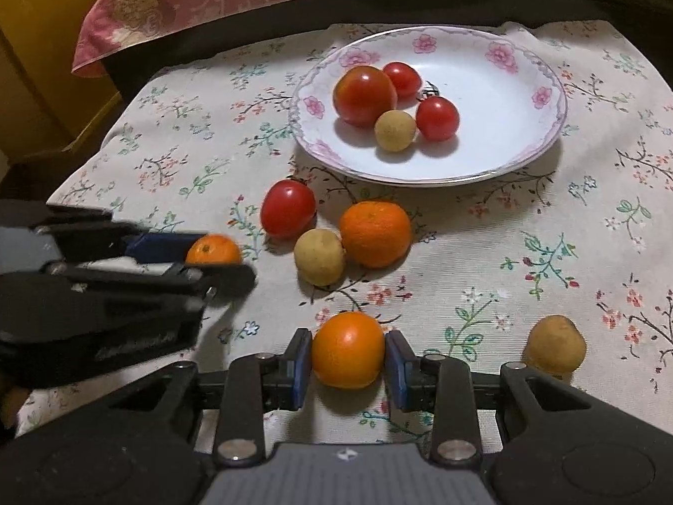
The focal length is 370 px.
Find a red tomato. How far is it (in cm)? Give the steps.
Location: (288, 208)
Edges: (276, 241), (299, 180)
Apparent size = √((299 − 276)² + (241 − 180)²) = 65 px
Actual size ≈ 3.7 cm
Distance from the camera = focal length × actual size ÷ apparent size = 370 × 3.7 ÷ 65 = 21.1 cm
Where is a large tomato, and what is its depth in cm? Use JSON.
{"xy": [364, 95], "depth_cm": 22.3}
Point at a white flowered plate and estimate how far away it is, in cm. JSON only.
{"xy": [503, 144], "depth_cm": 21.4}
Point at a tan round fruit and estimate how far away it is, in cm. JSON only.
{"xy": [395, 131], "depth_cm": 21.7}
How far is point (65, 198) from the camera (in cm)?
30.4
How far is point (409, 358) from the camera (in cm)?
11.1
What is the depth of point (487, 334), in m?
0.17
